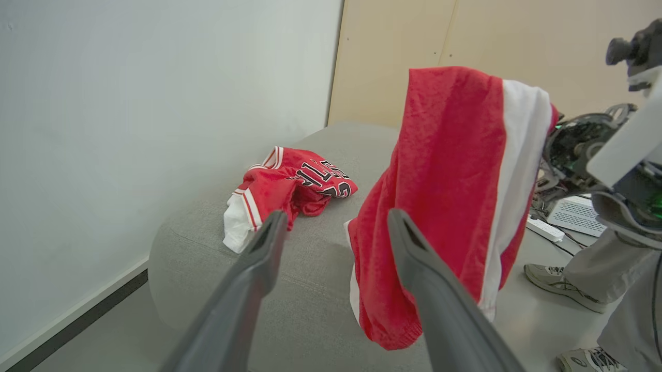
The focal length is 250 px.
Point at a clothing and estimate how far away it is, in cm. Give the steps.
Location: (292, 184)
Edges: (224, 224), (328, 161)
Apparent size = √((328 − 224)² + (224 − 161)²) = 122 px
Real size ≈ 22.0 cm
Distance = focal length × real size ÷ apparent size = 250 × 22.0 ÷ 122 = 45.1 cm
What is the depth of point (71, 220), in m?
0.478
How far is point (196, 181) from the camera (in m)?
0.771
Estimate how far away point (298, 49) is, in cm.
107.9
